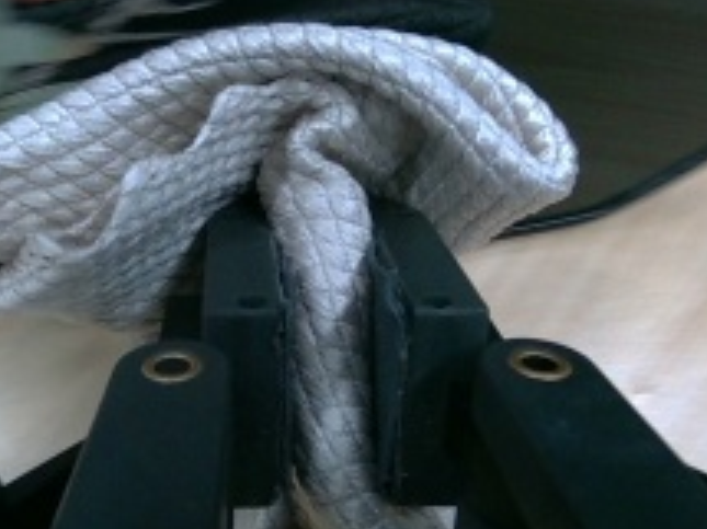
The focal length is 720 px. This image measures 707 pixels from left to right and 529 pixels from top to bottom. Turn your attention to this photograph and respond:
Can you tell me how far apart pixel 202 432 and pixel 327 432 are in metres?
0.029

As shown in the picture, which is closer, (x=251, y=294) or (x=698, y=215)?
(x=251, y=294)

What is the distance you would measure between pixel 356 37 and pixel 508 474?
53mm

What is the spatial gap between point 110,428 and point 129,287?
0.040m

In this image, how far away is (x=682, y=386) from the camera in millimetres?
132

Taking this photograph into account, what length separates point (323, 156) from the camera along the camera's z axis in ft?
0.320

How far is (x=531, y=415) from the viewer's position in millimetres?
68

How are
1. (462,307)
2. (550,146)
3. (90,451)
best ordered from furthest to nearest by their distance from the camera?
(550,146) > (462,307) > (90,451)

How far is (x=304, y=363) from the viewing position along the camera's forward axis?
0.091m

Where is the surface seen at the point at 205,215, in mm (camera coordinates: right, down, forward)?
(-21, -7, 99)

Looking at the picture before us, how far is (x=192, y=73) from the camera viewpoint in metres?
0.087

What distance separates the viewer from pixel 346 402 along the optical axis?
9.0 centimetres

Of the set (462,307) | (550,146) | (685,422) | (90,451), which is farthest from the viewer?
(685,422)

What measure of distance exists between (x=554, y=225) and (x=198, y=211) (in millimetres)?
73

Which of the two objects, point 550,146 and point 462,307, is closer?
point 462,307

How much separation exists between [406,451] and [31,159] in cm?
5.5

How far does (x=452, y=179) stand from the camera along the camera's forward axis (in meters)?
0.102

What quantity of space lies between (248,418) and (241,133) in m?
0.037

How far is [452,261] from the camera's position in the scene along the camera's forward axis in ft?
0.296

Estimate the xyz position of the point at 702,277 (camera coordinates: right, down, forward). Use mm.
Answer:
(64, 3, 141)

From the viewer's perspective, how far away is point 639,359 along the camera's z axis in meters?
0.133

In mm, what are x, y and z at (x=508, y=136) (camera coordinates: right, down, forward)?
(20, -17, 99)

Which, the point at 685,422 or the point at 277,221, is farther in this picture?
the point at 685,422
